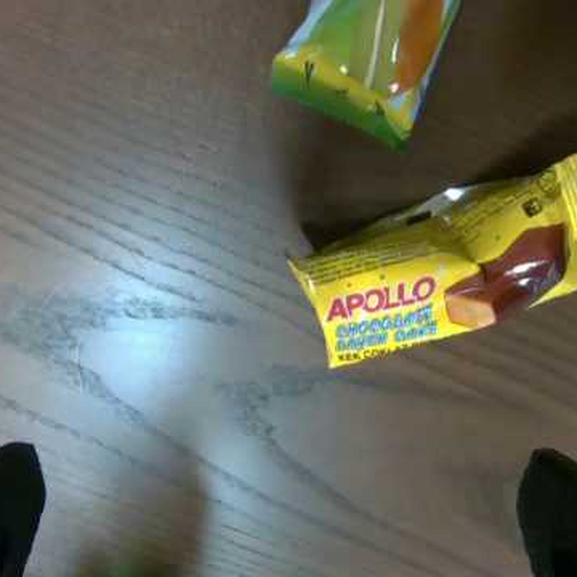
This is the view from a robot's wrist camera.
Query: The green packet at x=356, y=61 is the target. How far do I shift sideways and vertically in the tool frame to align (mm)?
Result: Right 26 mm / up 65 mm
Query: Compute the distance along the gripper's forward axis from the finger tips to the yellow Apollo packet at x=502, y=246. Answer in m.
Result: 0.095 m
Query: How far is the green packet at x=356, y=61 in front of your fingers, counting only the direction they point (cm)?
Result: 10.9 cm
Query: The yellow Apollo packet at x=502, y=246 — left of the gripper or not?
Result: No
